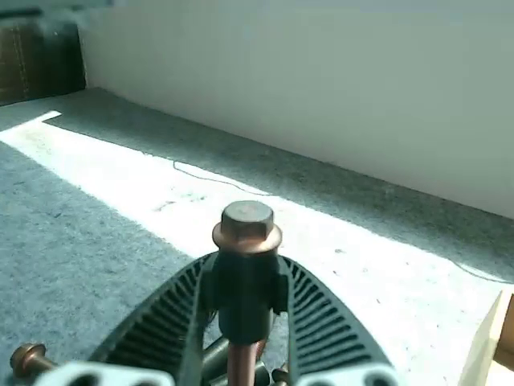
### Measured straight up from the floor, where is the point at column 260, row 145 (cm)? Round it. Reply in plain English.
It's 0 cm up.

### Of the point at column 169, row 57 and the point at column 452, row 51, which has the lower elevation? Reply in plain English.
It's the point at column 169, row 57.

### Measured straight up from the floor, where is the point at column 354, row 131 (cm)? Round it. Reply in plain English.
It's 5 cm up.

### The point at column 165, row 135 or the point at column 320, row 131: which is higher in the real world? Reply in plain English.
The point at column 320, row 131 is higher.

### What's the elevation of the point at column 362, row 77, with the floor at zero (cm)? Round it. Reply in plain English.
Its height is 12 cm.

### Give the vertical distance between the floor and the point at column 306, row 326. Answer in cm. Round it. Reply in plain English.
Its height is 14 cm.

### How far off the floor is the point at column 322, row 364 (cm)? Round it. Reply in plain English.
Its height is 15 cm.

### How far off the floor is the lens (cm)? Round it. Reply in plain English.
It's 22 cm up.

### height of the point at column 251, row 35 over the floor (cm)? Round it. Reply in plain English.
Its height is 15 cm.

